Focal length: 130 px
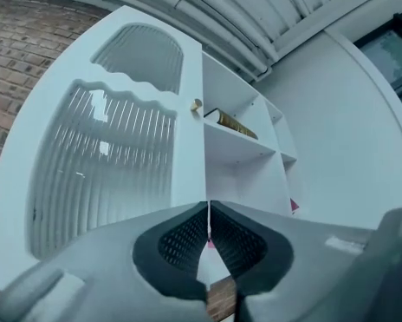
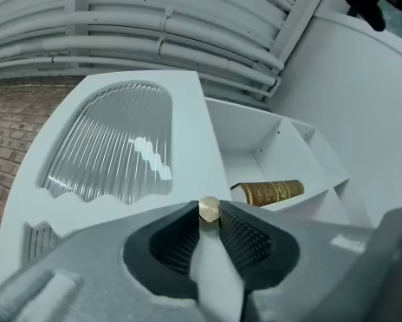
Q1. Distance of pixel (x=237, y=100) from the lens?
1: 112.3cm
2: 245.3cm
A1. 1

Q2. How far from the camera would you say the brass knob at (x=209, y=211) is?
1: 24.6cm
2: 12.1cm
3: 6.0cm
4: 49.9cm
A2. 2

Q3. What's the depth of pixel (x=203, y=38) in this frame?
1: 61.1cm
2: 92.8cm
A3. 1

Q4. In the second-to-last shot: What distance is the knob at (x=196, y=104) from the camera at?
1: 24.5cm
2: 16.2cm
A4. 1

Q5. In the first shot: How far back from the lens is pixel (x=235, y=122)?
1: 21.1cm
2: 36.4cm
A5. 2

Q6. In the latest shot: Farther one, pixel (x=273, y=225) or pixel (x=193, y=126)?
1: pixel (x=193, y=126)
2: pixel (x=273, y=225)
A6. 1

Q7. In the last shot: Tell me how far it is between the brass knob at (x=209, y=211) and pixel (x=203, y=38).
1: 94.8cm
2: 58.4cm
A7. 1

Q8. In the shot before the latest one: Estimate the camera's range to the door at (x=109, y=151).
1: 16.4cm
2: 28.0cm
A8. 1

